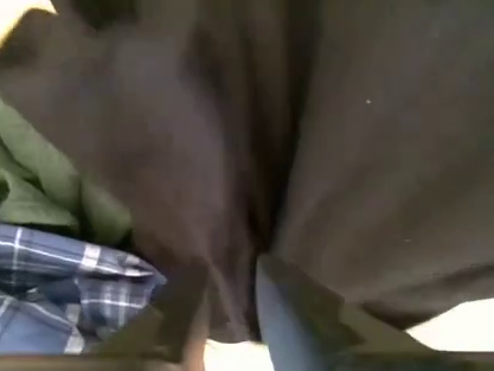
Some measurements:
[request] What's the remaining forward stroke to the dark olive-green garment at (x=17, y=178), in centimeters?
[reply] 5.4 cm
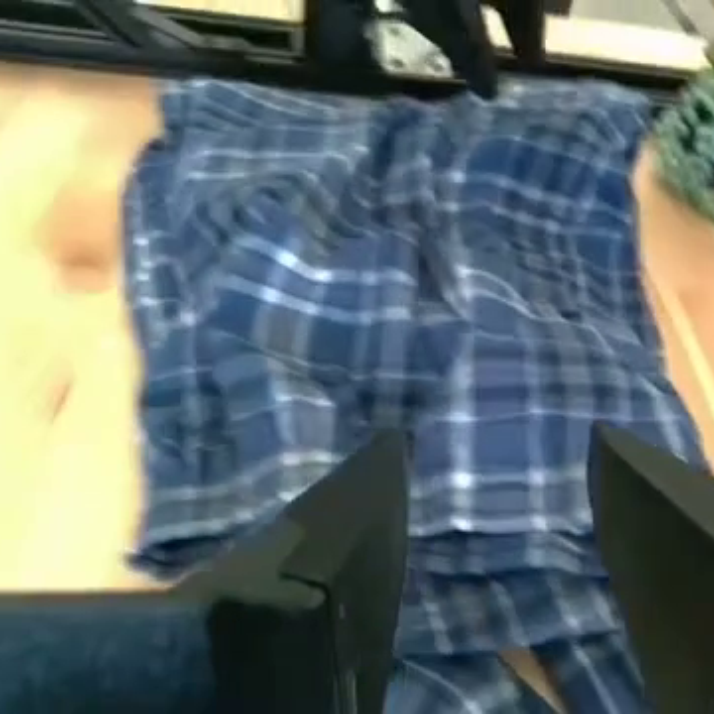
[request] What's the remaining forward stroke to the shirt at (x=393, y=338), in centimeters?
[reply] 16.6 cm
